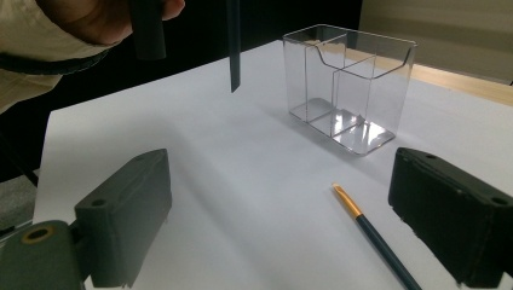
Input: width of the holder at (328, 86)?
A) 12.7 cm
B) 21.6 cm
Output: A)
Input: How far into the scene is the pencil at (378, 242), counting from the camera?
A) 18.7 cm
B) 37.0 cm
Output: A)
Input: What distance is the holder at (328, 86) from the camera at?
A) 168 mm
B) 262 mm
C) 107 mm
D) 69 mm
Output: B)
